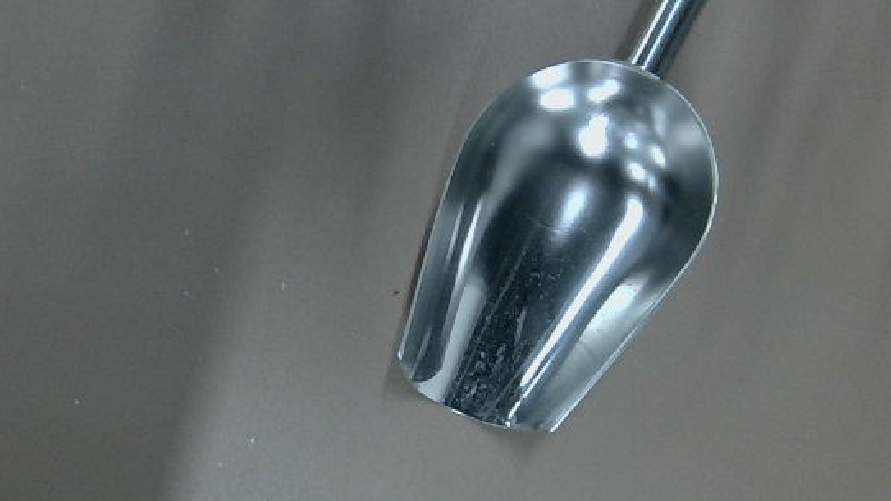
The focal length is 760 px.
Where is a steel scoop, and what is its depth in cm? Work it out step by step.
Location: (568, 273)
Endpoints: (498, 98), (714, 206)
Apparent size = √((714 − 498)² + (206 − 98)²) = 241 px
Physical size ≈ 8.8 cm
Depth = focal length × physical size ÷ apparent size = 760 × 8.8 ÷ 241 = 27.8 cm
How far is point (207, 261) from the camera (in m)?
0.302
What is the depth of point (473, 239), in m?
0.292
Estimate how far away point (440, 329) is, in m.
0.301
